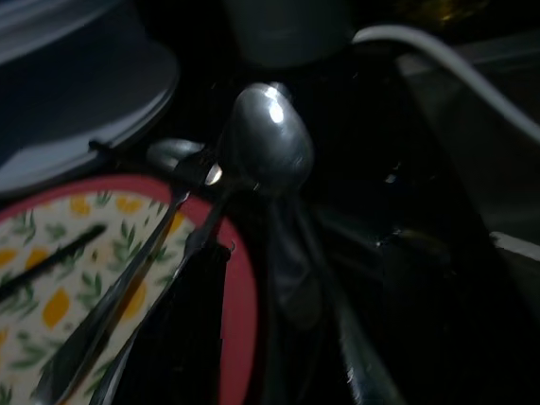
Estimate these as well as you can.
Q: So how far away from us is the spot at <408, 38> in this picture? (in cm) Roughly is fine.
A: ~32 cm.
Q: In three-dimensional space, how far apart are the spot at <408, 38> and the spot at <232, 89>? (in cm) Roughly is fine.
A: ~15 cm.
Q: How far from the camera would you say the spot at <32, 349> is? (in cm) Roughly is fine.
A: ~18 cm.
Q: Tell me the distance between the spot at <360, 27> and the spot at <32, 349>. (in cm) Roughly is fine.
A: ~32 cm.
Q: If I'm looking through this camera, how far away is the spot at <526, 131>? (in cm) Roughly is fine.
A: ~32 cm.
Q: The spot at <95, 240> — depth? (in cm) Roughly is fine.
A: ~21 cm.
